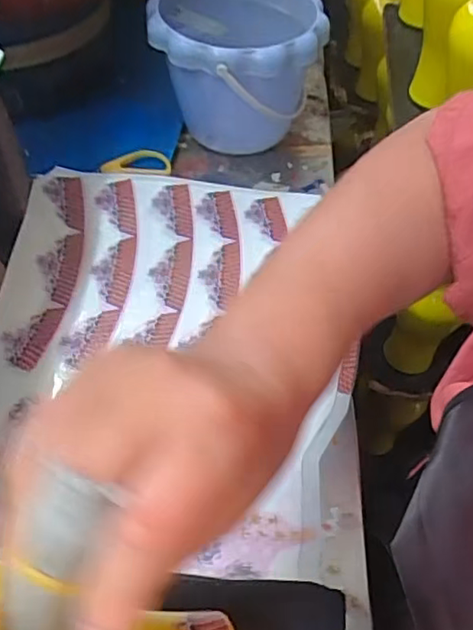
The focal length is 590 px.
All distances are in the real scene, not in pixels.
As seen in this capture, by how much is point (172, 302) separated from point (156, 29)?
0.232 metres

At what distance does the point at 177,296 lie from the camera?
0.492 m

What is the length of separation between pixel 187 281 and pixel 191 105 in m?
0.183

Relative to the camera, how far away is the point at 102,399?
182mm

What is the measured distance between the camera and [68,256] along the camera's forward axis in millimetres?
520

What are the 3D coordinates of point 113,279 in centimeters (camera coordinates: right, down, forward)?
(-10.1, -2.7, 50.5)

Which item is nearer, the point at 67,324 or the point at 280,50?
the point at 67,324

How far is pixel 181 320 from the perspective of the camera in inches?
18.64

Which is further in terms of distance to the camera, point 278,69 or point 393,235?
point 278,69

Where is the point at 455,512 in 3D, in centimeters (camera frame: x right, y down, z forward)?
(9.3, 8.4, 23.9)

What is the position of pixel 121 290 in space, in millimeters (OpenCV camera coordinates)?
(-93, -18, 496)

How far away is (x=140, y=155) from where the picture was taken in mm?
593

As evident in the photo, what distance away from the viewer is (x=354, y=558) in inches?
13.96

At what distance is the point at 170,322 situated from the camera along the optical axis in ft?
1.566

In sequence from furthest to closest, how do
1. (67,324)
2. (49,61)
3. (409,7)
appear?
(409,7), (49,61), (67,324)

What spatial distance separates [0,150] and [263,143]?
0.833 ft

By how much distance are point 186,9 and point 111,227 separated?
0.746 feet

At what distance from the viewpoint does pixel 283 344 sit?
25.7 centimetres

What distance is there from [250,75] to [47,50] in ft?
0.642

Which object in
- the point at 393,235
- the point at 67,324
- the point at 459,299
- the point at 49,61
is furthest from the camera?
the point at 49,61

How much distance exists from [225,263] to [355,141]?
729 mm

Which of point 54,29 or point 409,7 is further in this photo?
point 409,7

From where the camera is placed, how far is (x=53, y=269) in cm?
50.6
